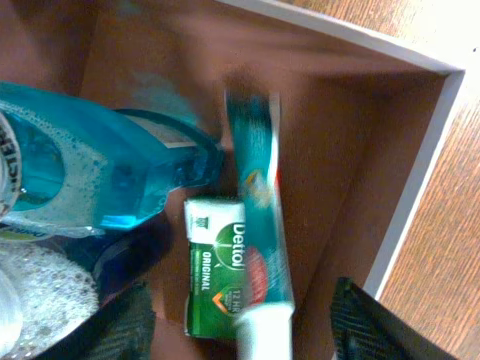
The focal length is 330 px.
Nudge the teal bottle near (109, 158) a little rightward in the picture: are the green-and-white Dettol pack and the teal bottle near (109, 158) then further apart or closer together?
Closer together.
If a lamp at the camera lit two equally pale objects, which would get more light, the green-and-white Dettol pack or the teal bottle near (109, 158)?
The teal bottle.
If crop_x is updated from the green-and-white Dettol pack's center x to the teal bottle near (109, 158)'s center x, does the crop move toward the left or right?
Left.
